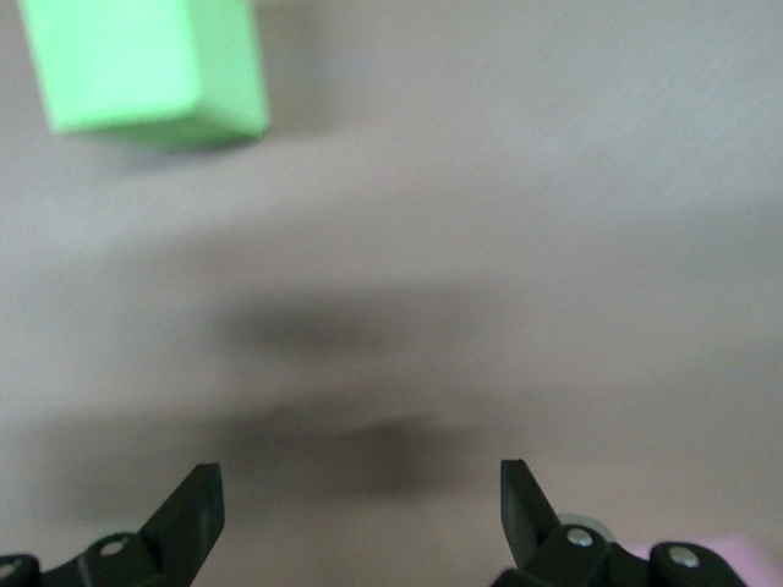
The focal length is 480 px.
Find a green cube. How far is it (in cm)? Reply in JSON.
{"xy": [146, 69], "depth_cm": 15.5}
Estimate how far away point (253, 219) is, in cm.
23.0
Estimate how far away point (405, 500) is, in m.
0.239
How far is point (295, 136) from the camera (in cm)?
22.1
